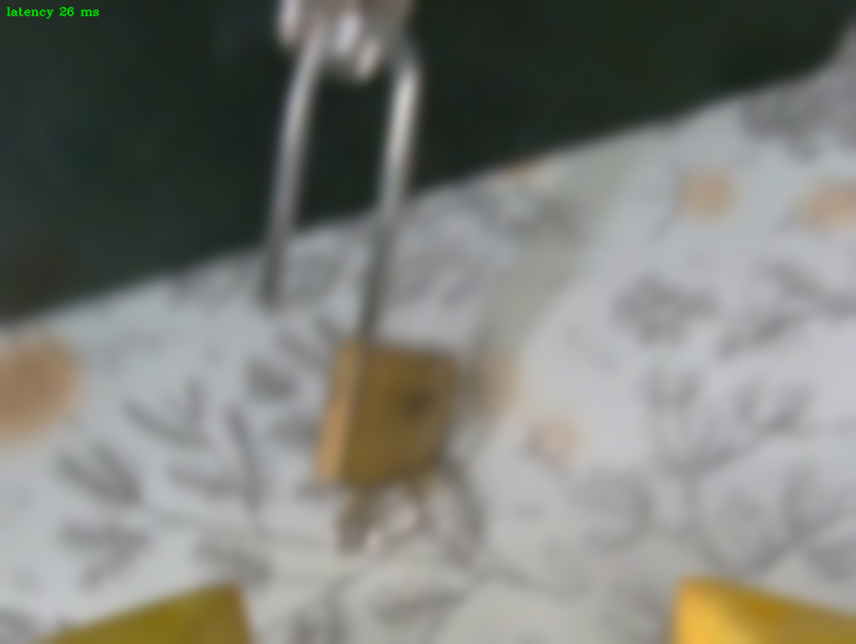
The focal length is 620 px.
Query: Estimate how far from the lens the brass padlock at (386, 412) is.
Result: It's 10.9 centimeters away.
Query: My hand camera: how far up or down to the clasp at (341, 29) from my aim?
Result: I'd say 8.2 centimeters up.
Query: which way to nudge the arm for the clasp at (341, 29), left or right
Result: Left, no doubt.
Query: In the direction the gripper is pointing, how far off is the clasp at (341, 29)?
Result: About 5.0 centimeters along the axis.
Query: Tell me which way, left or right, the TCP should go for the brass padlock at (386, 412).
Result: Left, as far as I can tell.
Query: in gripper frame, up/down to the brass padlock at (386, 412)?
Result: 2.0 centimeters up in the wrist view.
